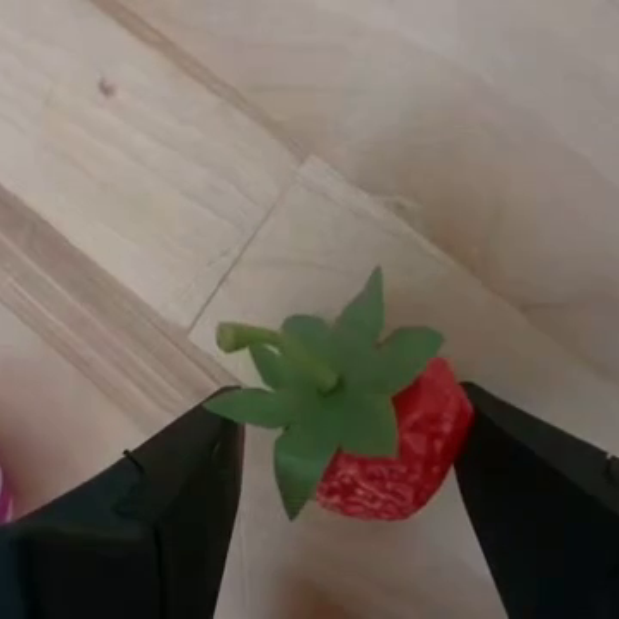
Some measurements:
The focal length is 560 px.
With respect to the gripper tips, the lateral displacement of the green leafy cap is 0.004 metres left.
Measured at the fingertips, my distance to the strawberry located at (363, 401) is 0.029 metres.
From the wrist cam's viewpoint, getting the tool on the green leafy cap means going up.
